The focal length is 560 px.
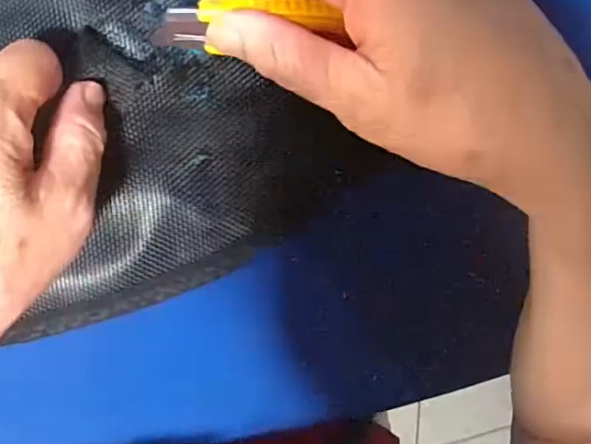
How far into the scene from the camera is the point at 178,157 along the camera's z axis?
242mm

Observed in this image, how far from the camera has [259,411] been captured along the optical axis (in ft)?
0.92

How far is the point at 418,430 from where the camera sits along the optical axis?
1.14 metres

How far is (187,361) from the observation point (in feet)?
0.86

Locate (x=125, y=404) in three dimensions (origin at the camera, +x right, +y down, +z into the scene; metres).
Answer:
(-0.082, 0.091, 0.259)

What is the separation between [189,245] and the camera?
0.826 ft

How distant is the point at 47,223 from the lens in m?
0.17

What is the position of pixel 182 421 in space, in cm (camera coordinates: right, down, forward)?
(-5.5, 10.1, 27.0)

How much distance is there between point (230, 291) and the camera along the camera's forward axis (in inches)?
10.30

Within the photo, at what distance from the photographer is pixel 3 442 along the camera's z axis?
245mm

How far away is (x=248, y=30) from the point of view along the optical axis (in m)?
0.20

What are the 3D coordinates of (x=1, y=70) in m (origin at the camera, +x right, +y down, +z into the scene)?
(-0.098, -0.057, 0.172)
